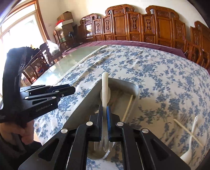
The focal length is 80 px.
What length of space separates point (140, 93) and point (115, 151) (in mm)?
191

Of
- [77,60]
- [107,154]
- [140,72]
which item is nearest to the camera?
[107,154]

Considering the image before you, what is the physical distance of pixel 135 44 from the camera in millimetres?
915

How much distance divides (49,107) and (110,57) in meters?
0.450

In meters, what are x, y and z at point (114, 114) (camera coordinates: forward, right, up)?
(0.100, 0.013, -0.034)

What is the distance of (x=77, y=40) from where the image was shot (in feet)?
5.166

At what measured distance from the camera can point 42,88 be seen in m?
0.142

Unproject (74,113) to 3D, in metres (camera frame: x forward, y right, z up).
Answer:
(0.188, -0.076, -0.063)

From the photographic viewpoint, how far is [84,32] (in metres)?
1.466

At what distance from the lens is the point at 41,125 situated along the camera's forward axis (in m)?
0.226

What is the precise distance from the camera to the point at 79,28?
1.463 metres

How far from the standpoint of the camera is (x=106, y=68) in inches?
15.17

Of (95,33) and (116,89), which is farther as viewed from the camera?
(95,33)

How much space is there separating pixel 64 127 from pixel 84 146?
0.483 ft

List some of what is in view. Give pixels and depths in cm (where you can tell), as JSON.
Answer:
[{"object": "white spoon", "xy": [190, 143]}, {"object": "white fork", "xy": [105, 91], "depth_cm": 13.1}, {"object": "light chopstick", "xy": [187, 131]}]

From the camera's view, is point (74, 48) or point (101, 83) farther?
point (74, 48)

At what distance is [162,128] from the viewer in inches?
5.96

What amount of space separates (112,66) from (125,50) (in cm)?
22.8
